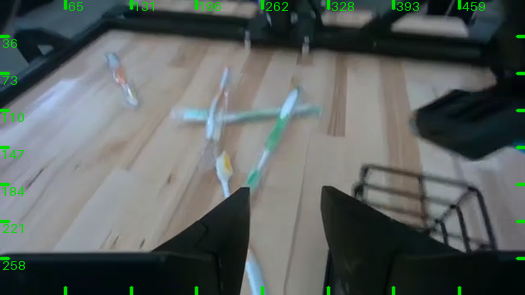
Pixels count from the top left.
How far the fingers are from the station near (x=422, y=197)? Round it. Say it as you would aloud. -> Twenty-three centimetres
